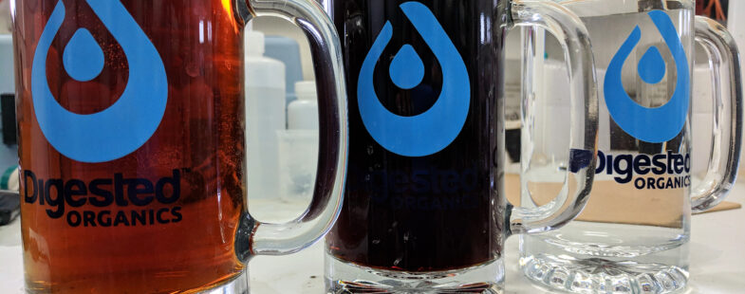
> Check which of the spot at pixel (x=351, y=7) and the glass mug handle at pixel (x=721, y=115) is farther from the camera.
Between the spot at pixel (x=351, y=7) and the glass mug handle at pixel (x=721, y=115), the object deeper in the scene is the glass mug handle at pixel (x=721, y=115).
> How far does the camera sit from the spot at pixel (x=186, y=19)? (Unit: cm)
The distance from the camera to the spot at pixel (x=186, y=19) is 26.8 cm.
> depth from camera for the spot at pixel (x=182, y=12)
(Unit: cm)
The spot at pixel (x=182, y=12) appears at a camera distance of 26.7 cm.
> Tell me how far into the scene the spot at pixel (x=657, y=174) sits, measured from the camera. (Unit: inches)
The distance between the lens and the spot at pixel (x=657, y=174) is 13.9 in.
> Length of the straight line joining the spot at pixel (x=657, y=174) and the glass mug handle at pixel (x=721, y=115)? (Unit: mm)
The spot at pixel (x=657, y=174) and the glass mug handle at pixel (x=721, y=115) are 88 mm apart.
